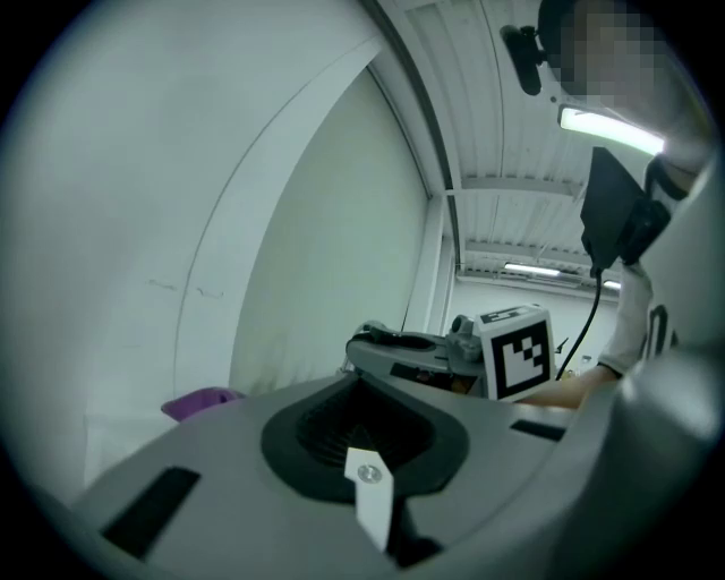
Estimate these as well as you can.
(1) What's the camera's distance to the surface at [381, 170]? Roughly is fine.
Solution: ~89 cm
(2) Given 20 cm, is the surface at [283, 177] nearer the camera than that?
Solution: no
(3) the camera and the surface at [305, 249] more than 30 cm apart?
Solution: yes
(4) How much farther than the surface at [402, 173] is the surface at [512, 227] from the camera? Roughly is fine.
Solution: ~98 cm
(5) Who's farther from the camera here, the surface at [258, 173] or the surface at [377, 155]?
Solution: the surface at [377, 155]
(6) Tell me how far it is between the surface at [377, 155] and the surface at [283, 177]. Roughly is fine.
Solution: ~83 cm
